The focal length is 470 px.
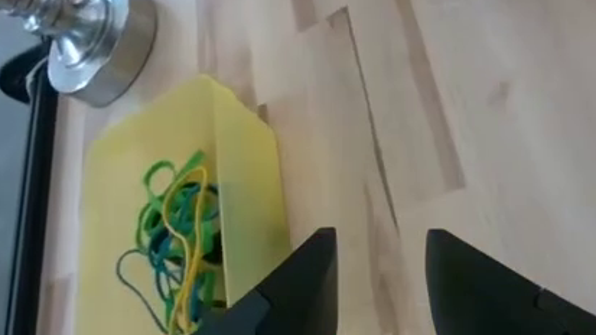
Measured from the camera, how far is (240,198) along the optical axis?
0.267 meters

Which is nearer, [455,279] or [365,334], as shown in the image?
[455,279]

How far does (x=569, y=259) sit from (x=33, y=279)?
0.449 m

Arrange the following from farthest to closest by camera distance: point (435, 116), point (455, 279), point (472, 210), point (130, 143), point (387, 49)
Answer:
point (130, 143) > point (387, 49) > point (435, 116) > point (472, 210) > point (455, 279)

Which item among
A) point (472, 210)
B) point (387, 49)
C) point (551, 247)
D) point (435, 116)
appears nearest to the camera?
point (551, 247)

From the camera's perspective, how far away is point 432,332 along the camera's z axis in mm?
232

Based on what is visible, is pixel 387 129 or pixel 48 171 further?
pixel 48 171

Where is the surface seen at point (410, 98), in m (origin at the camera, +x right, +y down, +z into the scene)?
(0.068, -0.041, 0.277)

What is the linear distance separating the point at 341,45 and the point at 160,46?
0.681 feet

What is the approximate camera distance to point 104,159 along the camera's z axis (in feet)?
1.134

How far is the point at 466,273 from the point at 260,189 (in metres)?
0.219

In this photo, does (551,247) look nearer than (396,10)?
Yes

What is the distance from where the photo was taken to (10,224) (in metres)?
2.305

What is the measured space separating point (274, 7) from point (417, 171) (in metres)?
0.190

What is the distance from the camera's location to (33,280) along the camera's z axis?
45.3cm

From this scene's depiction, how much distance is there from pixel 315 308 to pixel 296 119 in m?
0.262

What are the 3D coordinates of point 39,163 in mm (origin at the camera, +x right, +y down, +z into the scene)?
(-263, -4, 502)

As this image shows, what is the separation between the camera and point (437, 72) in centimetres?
27.1

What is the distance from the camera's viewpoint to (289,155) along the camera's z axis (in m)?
0.321

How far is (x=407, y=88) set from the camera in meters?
0.280

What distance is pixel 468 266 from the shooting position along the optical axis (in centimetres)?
8.2

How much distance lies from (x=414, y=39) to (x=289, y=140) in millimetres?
107

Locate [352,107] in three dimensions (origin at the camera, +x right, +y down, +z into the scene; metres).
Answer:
(0.036, -0.039, 0.301)
